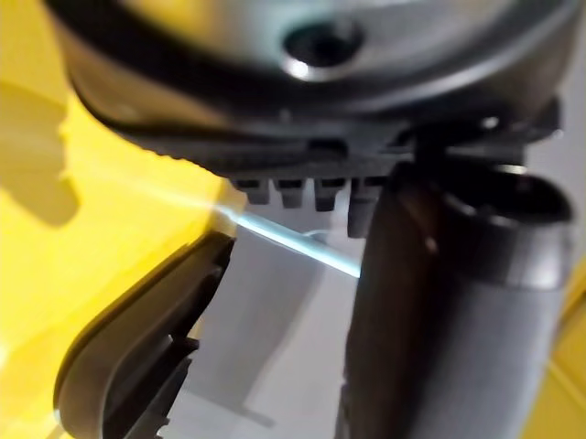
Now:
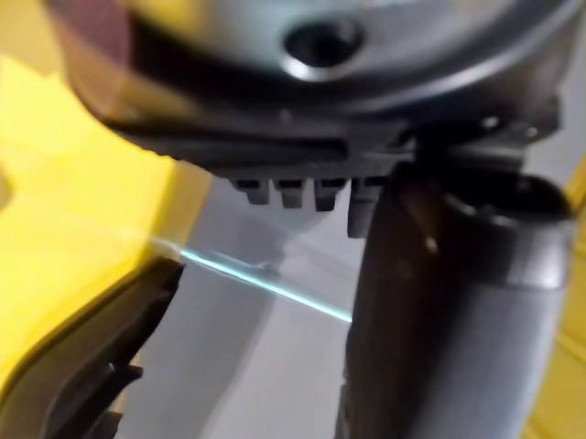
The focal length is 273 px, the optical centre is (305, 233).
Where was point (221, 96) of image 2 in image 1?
on the gripper
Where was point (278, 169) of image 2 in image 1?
on the gripper
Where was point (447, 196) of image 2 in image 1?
on the gripper
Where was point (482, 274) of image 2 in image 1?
on the gripper
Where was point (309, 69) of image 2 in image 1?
moved
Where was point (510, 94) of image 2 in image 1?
on the gripper
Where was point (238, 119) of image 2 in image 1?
on the gripper
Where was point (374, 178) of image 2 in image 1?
on the gripper
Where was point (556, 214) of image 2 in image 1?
on the gripper
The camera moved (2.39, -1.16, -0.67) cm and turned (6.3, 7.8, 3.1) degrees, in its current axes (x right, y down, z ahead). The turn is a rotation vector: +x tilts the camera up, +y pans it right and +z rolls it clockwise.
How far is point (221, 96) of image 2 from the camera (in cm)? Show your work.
Same point in image 1: it moves with the camera, so can't triangulate
Depth: about 4.7 cm
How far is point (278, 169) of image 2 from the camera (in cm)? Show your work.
Same point in image 1: it moves with the camera, so can't triangulate
Depth: about 7.2 cm
